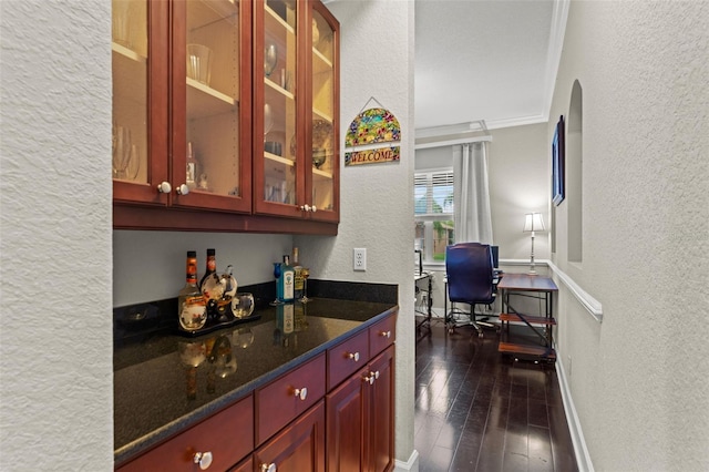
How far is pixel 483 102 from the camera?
4.33 metres

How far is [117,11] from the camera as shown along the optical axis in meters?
0.94

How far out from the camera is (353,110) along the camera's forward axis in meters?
1.89

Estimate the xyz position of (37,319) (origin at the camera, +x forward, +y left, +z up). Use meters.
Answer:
(0.40, 0.36, -0.09)

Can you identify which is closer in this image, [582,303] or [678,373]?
[678,373]

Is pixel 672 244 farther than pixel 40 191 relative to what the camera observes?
Yes

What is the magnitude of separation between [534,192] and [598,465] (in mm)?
3968

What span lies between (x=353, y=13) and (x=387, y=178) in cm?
91

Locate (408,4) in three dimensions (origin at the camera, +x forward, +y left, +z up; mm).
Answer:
(1775, -266, 1142)

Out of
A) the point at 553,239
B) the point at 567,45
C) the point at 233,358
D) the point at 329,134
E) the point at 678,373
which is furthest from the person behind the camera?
the point at 553,239

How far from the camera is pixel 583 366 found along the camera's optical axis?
198cm

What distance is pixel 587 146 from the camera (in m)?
1.79

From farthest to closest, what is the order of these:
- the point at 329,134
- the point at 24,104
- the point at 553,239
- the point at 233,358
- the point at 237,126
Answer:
the point at 553,239 → the point at 329,134 → the point at 237,126 → the point at 233,358 → the point at 24,104

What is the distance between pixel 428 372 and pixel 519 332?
1.90m

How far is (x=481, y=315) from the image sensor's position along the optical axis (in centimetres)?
509

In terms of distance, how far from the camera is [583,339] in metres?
1.99

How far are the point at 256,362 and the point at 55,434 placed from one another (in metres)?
0.56

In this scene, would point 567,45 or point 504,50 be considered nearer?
point 567,45

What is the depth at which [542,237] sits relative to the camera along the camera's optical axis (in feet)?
15.8

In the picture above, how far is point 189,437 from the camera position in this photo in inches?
28.1

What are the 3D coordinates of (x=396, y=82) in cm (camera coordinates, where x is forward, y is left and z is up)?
(180, -21, 77)

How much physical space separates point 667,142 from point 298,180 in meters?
1.22

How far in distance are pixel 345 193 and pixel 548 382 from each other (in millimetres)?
2489
